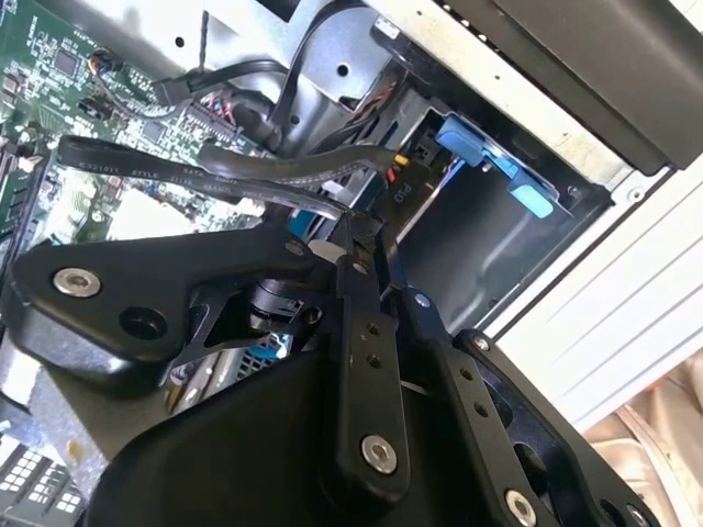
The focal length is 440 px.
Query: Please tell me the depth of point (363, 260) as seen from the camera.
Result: Point (363, 260) lies at roughly 5.0in from the camera.
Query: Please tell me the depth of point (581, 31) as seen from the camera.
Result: Point (581, 31) lies at roughly 4.5in from the camera.
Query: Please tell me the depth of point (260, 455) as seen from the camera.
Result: Point (260, 455) lies at roughly 2.5in from the camera.
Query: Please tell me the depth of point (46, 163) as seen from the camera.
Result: Point (46, 163) lies at roughly 11.2in from the camera.
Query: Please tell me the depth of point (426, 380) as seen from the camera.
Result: Point (426, 380) lies at roughly 3.6in from the camera.
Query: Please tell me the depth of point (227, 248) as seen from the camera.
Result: Point (227, 248) lies at roughly 3.8in from the camera.
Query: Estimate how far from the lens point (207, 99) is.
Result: The z-distance from the camera to point (207, 99) is 10.4in.
